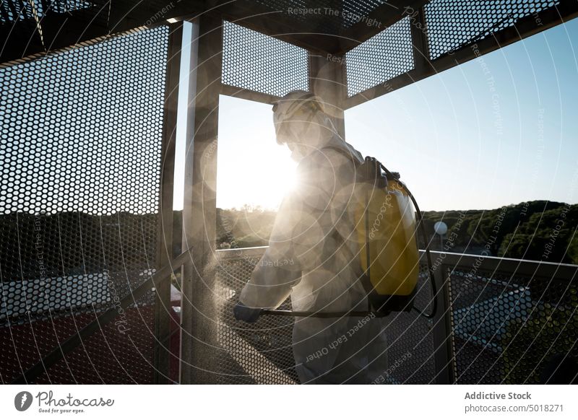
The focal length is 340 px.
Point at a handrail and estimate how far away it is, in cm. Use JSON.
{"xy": [100, 320], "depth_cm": 139.3}
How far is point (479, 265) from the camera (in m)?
1.461
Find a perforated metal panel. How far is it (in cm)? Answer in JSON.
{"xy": [261, 62], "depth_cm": 200.5}
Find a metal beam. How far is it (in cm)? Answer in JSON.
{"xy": [200, 203], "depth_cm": 169.6}
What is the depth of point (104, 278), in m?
1.451
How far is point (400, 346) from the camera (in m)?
1.769
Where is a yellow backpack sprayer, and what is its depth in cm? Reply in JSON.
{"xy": [384, 244], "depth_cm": 112.5}
